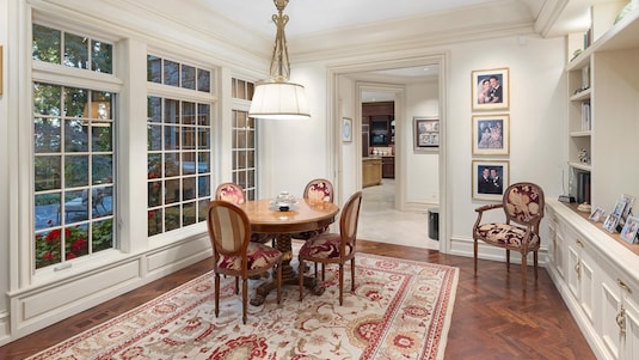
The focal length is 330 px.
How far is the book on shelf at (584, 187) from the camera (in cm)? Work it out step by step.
Edge pixels: (583, 171), (583, 203)
Physical span ~ 31.5 cm
Span in pixels = 203 - 171 = 32 px
Distance from the camera = focal length * physical span / span in pixels = 330 * 31.5 / 32 = 324.8 cm
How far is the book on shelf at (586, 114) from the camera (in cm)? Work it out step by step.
Edge pixels: (586, 102), (586, 131)
Physical span ~ 29.4 cm
Span in pixels = 131 - 102 = 29 px
Distance from the camera = focal length * physical span / span in pixels = 330 * 29.4 / 29 = 334.6 cm
